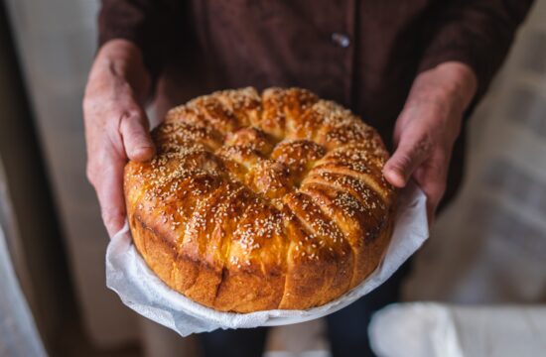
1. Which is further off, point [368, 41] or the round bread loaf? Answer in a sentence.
Point [368, 41] lies farther out.
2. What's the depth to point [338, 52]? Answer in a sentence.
It's about 40.2 inches away.
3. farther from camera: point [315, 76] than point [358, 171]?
yep
